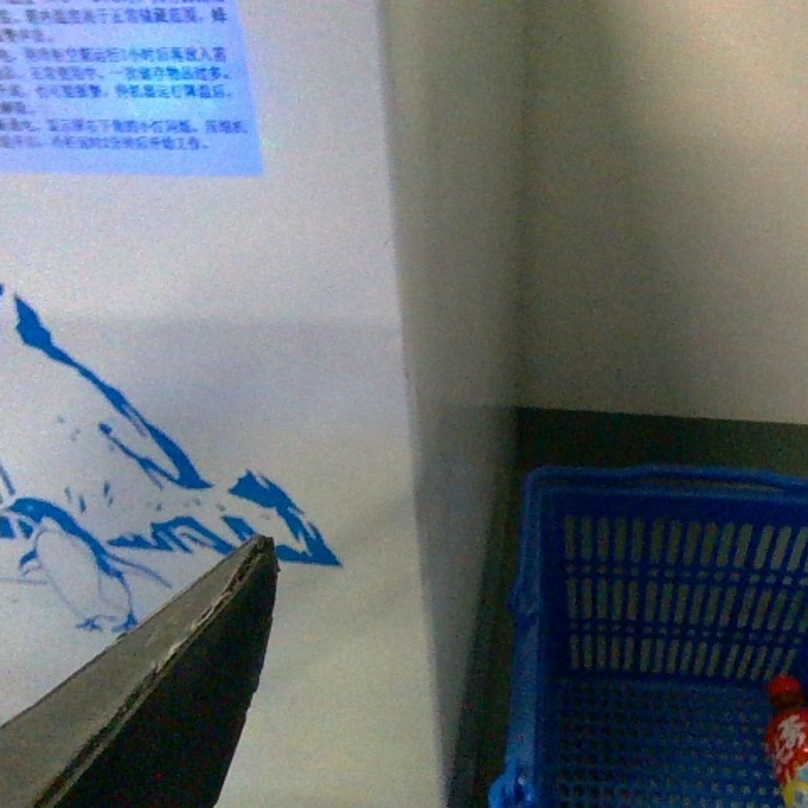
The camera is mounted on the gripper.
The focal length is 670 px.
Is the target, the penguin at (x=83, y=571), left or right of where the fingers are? left
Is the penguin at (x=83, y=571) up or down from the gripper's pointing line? Down.
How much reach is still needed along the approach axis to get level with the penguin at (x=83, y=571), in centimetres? Roughly 17cm.
